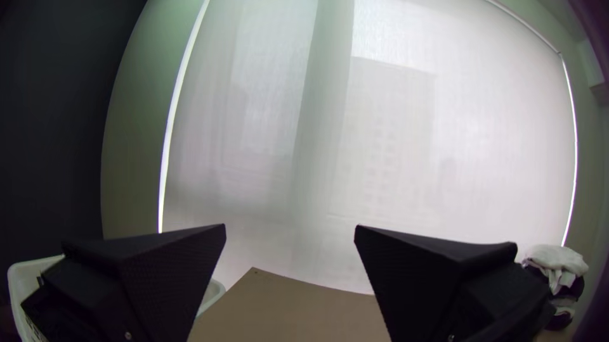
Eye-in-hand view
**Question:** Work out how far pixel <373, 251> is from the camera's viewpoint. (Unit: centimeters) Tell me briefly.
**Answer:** Pixel <373, 251> appears at a camera distance of 8.7cm.

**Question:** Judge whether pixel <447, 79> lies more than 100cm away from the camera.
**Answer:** No.

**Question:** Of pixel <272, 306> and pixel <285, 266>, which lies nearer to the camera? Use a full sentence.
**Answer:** In this photo, of pixel <272, 306> and pixel <285, 266>, the one closer to the camera is pixel <272, 306>.

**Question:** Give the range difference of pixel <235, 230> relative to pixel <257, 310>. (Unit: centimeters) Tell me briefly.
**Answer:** With pixel <257, 310> set to zero depth, pixel <235, 230> sits at 26.4cm.

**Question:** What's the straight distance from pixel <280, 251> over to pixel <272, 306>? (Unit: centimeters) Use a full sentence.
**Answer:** The direct distance between pixel <280, 251> and pixel <272, 306> works out to 21.9cm.

